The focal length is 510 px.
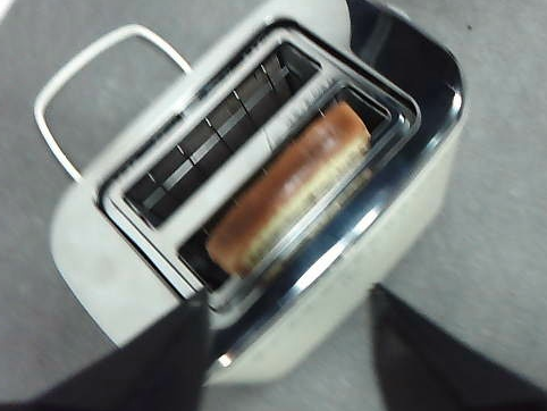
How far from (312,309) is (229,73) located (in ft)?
0.51

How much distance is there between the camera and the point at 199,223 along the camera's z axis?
0.29 meters

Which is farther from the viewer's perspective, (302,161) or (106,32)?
(106,32)

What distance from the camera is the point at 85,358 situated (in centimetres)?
47.4

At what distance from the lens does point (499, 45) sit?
483 mm

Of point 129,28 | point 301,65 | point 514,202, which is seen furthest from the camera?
point 129,28

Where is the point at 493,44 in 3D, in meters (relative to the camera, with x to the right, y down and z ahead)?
(0.209, -0.153, 0.485)

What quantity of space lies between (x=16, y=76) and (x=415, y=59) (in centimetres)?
48.7

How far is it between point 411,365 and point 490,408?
0.092ft

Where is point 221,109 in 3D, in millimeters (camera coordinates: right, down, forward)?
(-33, -62, 331)

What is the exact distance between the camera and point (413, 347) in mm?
95

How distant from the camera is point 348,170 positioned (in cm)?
28.2

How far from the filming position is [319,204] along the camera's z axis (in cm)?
28.0

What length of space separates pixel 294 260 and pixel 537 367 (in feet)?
0.80

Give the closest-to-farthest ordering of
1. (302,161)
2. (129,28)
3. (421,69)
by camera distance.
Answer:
(302,161) < (421,69) < (129,28)

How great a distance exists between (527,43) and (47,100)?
50.0 cm

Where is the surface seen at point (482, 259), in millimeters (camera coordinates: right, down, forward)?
(174, 45, 425)

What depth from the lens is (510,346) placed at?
1.312ft

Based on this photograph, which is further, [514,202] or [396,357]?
[514,202]

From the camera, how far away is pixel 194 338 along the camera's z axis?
0.11 metres

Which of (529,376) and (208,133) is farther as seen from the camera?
(529,376)

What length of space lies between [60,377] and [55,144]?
0.777ft

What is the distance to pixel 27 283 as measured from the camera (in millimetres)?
512
